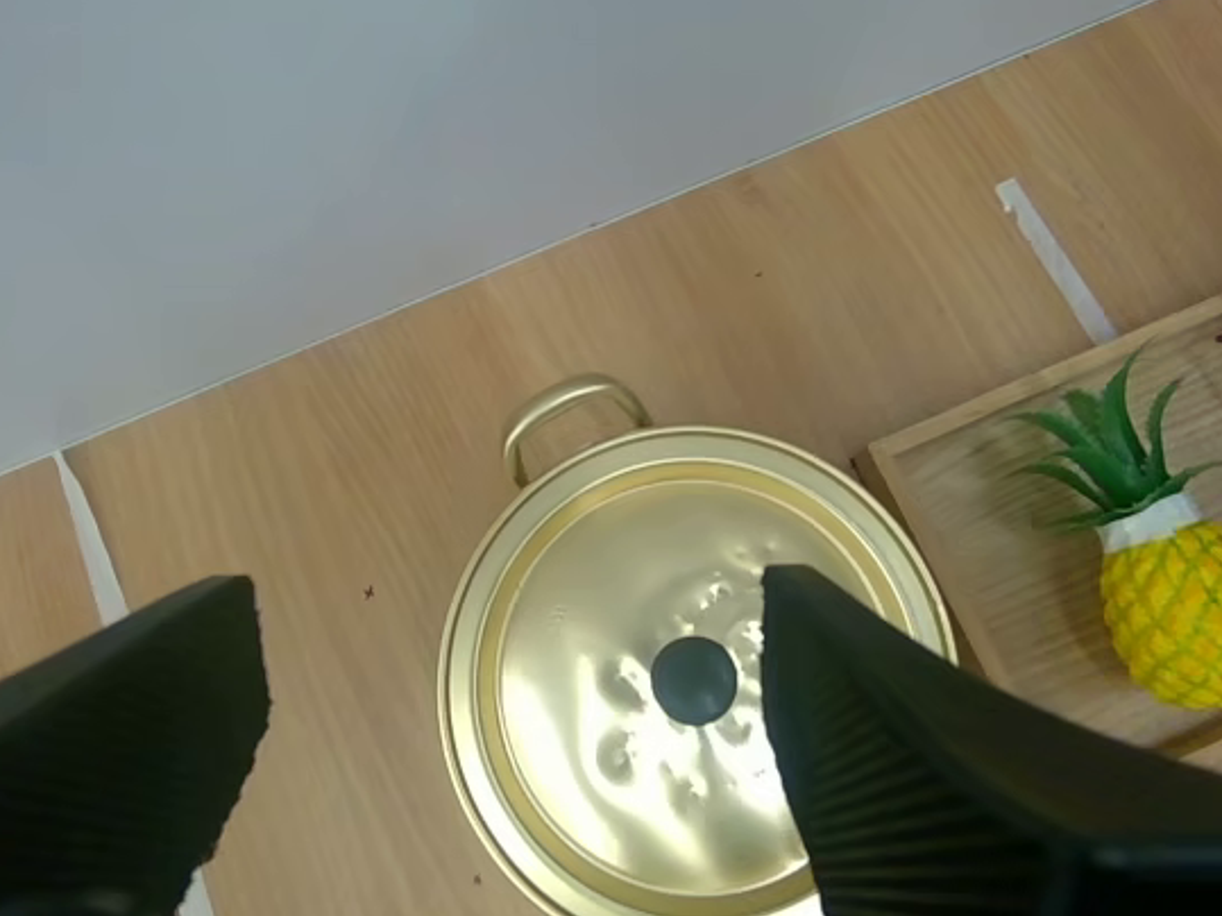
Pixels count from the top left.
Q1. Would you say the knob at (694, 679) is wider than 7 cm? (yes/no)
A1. no

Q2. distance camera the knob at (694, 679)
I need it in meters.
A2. About 0.28 m from the camera.

